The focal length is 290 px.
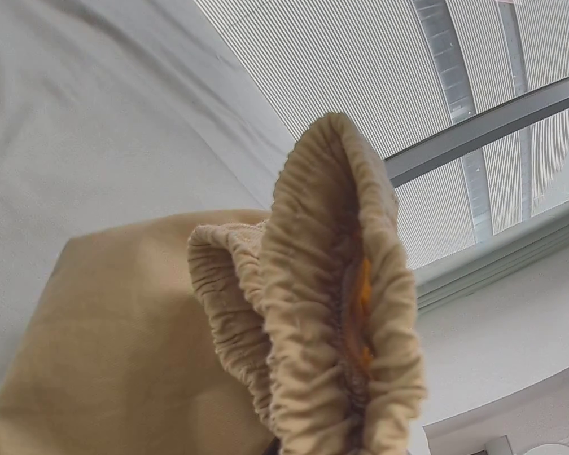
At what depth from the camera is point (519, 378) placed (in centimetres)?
127.7

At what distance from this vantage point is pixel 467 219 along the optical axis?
1.517 m

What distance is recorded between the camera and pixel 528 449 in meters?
1.329

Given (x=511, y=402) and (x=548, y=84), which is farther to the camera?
(x=511, y=402)

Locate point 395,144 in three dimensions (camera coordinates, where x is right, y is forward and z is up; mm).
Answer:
(532, 1360, 423)

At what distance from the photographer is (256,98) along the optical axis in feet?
2.948

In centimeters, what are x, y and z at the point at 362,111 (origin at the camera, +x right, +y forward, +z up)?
(33.1, 123.5, 51.9)

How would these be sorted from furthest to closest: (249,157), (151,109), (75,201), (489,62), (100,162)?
(489,62) > (249,157) > (151,109) > (100,162) > (75,201)

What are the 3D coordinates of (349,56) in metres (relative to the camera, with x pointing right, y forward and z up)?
(0.237, 1.086, 0.698)

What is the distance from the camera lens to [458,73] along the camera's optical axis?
3.651 ft

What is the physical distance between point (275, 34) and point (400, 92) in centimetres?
58.3

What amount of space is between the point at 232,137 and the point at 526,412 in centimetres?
268.8

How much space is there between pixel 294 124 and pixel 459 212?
1032 millimetres

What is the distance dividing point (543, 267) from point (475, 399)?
3.449 ft

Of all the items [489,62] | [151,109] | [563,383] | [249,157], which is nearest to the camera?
[151,109]

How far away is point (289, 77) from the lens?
1134 millimetres

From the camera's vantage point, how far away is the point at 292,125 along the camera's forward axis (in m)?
1.270

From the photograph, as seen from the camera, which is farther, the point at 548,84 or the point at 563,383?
the point at 563,383

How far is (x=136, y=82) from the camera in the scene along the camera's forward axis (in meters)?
0.359

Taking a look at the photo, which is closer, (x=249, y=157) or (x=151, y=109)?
(x=151, y=109)

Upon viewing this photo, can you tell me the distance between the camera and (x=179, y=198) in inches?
13.36

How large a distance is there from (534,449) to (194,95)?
276.7 centimetres

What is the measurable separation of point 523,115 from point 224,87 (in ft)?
4.454
